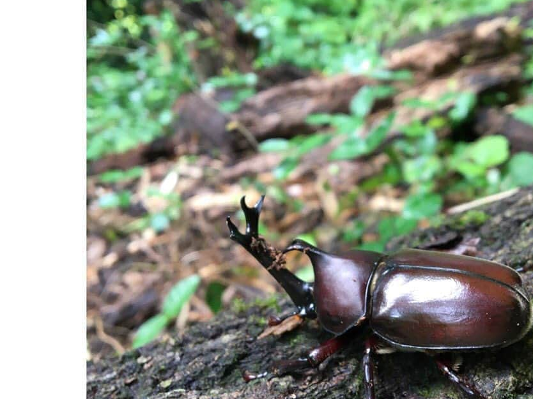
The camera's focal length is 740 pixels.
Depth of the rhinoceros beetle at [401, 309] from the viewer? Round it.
6 in

